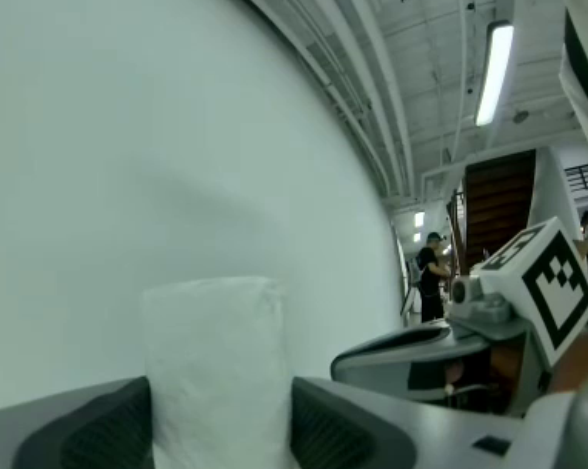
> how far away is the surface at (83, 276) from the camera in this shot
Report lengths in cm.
16.1
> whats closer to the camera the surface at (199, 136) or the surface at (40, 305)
surface at (40, 305)
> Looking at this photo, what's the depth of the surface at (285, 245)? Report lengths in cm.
55.0
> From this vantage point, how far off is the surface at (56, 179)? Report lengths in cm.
15.4
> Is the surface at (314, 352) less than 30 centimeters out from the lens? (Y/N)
N
